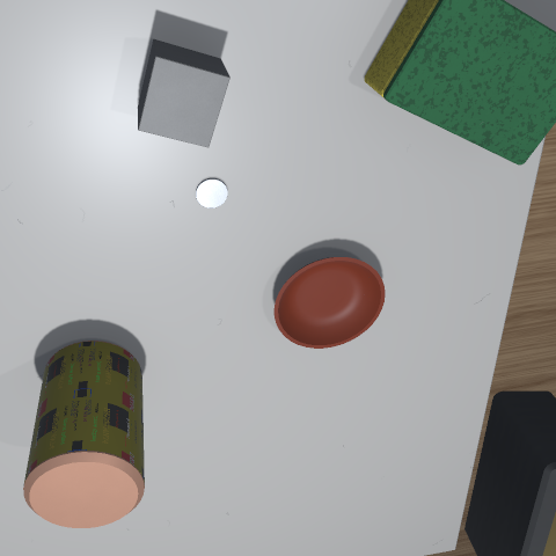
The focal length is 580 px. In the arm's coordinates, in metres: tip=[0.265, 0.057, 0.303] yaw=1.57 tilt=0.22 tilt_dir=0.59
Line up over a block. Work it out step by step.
Block: at (182, 94)
Where the gripper would land: (156, 37)
Offset right in the image ≈ 0.010 m
Offset up in the image ≈ -0.020 m
Image right, in the arm's axes = (cos(yaw), sin(yaw)) = (cos(1.57), sin(1.57)) = (0.001, 1.000)
Image up, in the arm's axes = (-sin(yaw), cos(yaw)) = (-1.000, 0.001)
Move = offset right × image right + offset up × image up = 0.010 × (0.001, 1.000) + (-0.020) × (-1.000, 0.001) = (0.020, 0.010) m
Target = tip + move = (0.265, 0.057) + (0.020, 0.010) = (0.285, 0.067) m
Length of the move = √(0.020² + 0.010²) = 0.022 m
Lined up before moving (within 0.02 m)? 0.022 ≥ 0.02, so no
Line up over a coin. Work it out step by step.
Coin: at (211, 192)
Where the gripper would land: (156, 37)
Offset right in the image ≈ 0.028 m
Offset up in the image ≈ -0.095 m
Image right, in the arm's axes = (cos(yaw), sin(yaw)) = (cos(1.57), sin(1.57)) = (0.001, 1.000)
Image up, in the arm's axes = (-sin(yaw), cos(yaw)) = (-1.000, 0.001)
Move = offset right × image right + offset up × image up = 0.028 × (0.001, 1.000) + (-0.095) × (-1.000, 0.001) = (0.095, 0.028) m
Target = tip + move = (0.265, 0.057) + (0.095, 0.028) = (0.360, 0.085) m
Length of the move = √(0.095² + 0.028²) = 0.099 m
Lined up before moving (within 0.02 m)? 0.099 ≥ 0.02, so no
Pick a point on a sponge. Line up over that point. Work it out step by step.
Sponge: at (480, 72)
Where the gripper would land: (156, 37)
Offset right in the image ≈ 0.171 m
Offset up in the image ≈ -0.016 m
Image right, in the arm's axes = (cos(yaw), sin(yaw)) = (cos(1.57), sin(1.57)) = (0.001, 1.000)
Image up, in the arm's axes = (-sin(yaw), cos(yaw)) = (-1.000, 0.001)
Move = offset right × image right + offset up × image up = 0.171 × (0.001, 1.000) + (-0.016) × (-1.000, 0.001) = (0.016, 0.171) m
Target = tip + move = (0.265, 0.057) + (0.016, 0.171) = (0.281, 0.228) m
Length of the move = √(0.016² + 0.171²) = 0.172 m
Lined up before moving (within 0.02 m)? 0.172 ≥ 0.02, so no
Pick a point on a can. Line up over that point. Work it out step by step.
Can: at (87, 437)
Where the gripper would land: (156, 37)
Offset right in the image ≈ -0.061 m
Offset up in the image ≈ -0.208 m
Image right, in the arm's axes = (cos(yaw), sin(yaw)) = (cos(1.57), sin(1.57)) = (0.001, 1.000)
Image up, in the arm's axes = (-sin(yaw), cos(yaw)) = (-1.000, 0.001)
Move = offset right × image right + offset up × image up = -0.061 × (0.001, 1.000) + (-0.208) × (-1.000, 0.001) = (0.208, -0.061) m
Target = tip + move = (0.265, 0.057) + (0.208, -0.061) = (0.473, -0.004) m
Length of the move = √(0.208² + (-0.061)²) = 0.217 m
Lined up before moving (within 0.02 m)? 0.217 ≥ 0.02, so no
